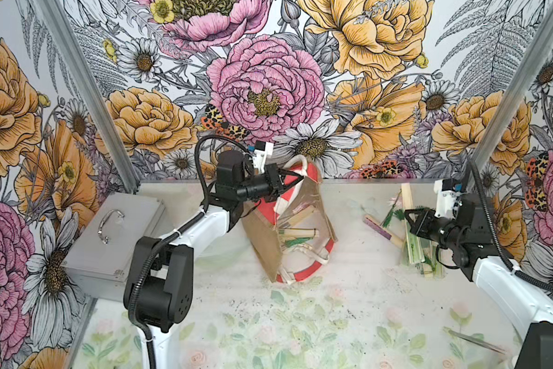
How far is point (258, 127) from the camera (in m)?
1.105
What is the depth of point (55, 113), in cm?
86.3
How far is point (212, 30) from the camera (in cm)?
88.9
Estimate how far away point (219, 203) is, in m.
0.752
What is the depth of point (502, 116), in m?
1.045
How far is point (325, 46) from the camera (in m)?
0.921
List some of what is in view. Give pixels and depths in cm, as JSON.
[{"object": "grey metal box with handle", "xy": [98, 261], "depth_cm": 85.9}]
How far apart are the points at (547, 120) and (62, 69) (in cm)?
124.5
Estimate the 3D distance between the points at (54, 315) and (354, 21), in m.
1.033
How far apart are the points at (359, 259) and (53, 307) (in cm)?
81.4
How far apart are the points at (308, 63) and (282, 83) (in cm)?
9.3
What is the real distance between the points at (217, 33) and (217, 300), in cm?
69.6
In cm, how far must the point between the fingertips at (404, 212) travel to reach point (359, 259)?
22.5
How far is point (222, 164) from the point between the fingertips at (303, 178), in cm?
22.6
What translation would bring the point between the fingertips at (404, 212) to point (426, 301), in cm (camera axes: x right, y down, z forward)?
8.3, 23.9, 6.8
